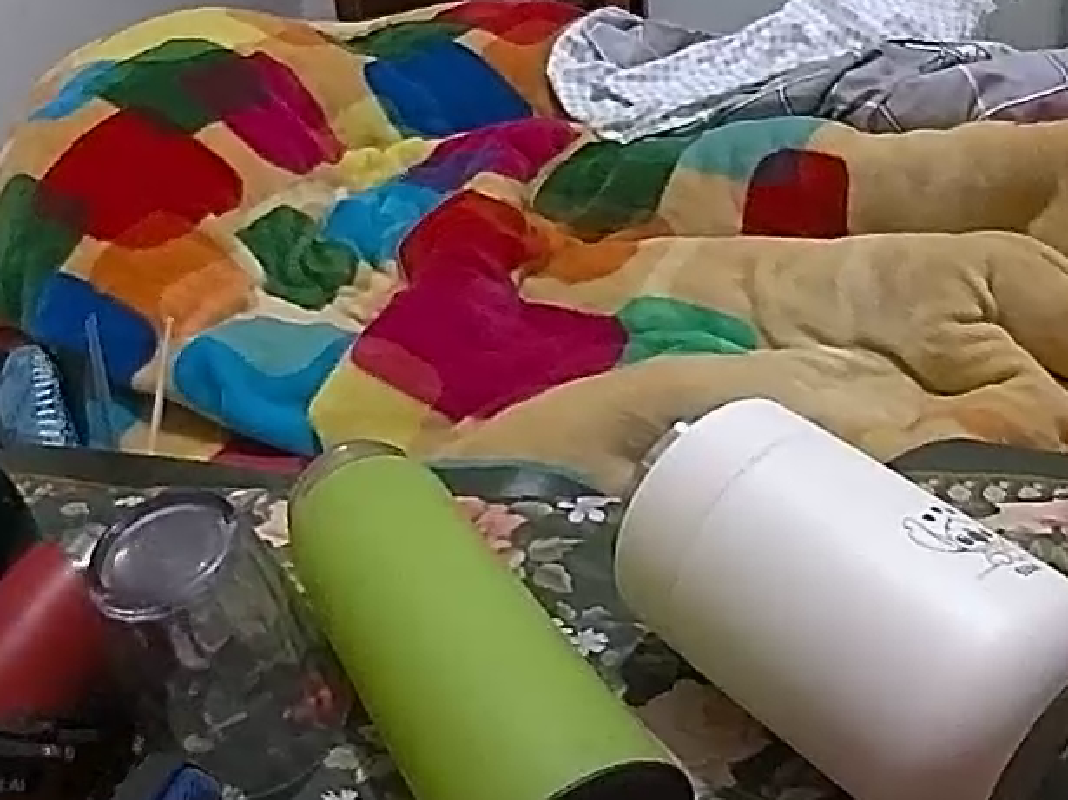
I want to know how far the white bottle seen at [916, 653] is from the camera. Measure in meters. about 0.262m
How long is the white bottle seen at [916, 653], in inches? about 5.7in
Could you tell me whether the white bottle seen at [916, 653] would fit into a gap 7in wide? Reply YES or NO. YES
